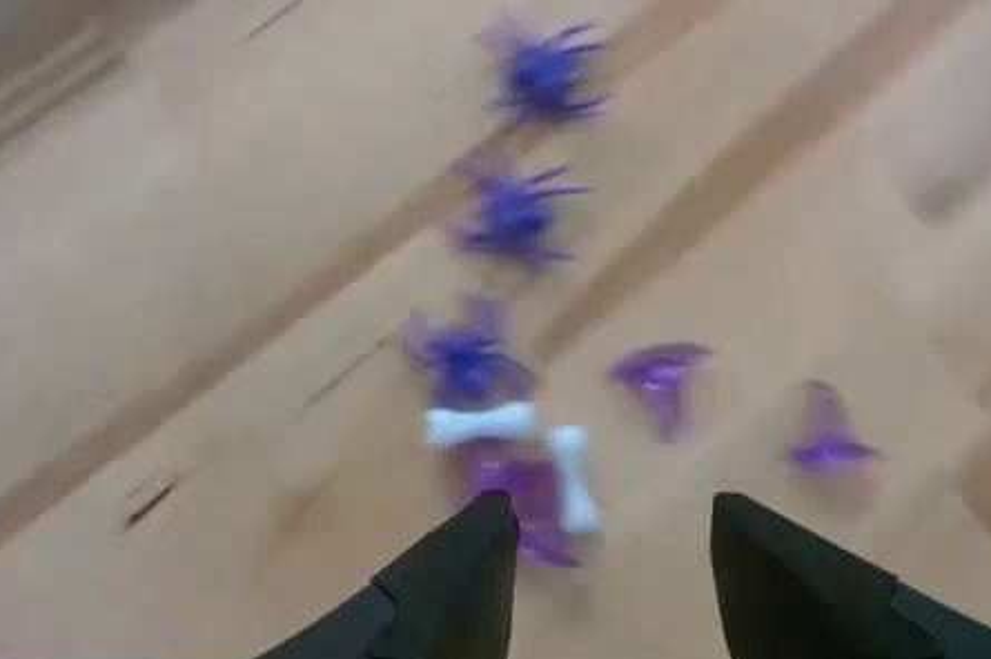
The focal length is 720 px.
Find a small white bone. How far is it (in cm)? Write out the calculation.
Pixel: (504, 421)
Endpoints: (425, 429), (536, 420)
Size in pixels = √((536 − 425)² + (429 − 420)²) = 111 px
Actual size ≈ 2.6 cm
Distance = focal length × actual size / size in pixels = 720 × 2.6 / 111 = 16.9 cm
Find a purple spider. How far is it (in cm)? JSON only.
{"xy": [459, 352], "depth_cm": 16.9}
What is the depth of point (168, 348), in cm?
15.4
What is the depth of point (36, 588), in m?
0.144
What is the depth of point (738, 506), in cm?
9.7
